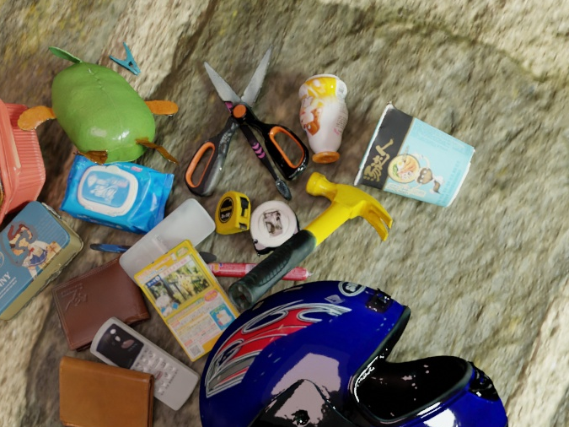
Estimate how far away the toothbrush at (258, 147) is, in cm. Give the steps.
Edge pixels: (235, 103), (285, 199)
Actual size across the line of sight ≈ 14.8 cm
Apparent size = √((285 − 235)² + (199 − 103)²) = 108 px
Focal length ≈ 770 px
Depth = focal length × actual size ÷ apparent size = 770 × 14.8 ÷ 108 = 105.5 cm
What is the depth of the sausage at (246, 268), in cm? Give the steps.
Edge pixels: (208, 268), (309, 274)
Actual size across the line of sight ≈ 13.4 cm
Apparent size = √((309 − 208)² + (274 − 268)²) = 101 px
Depth = focal length × actual size ÷ apparent size = 770 × 13.4 ÷ 101 = 102.2 cm
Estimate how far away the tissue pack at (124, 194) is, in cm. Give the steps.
Edge pixels: (66, 181), (165, 206)
Actual size across the line of sight ≈ 14.2 cm
Apparent size = √((165 − 66)² + (206 − 181)²) = 102 px
Depth = focal length × actual size ÷ apparent size = 770 × 14.2 ÷ 102 = 107.2 cm
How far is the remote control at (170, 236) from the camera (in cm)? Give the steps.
Edge pixels: (127, 275), (206, 210)
Actual size across the line of sight ≈ 13.7 cm
Apparent size = √((206 − 127)² + (275 − 210)²) = 102 px
Depth = focal length × actual size ÷ apparent size = 770 × 13.7 ÷ 102 = 103.4 cm
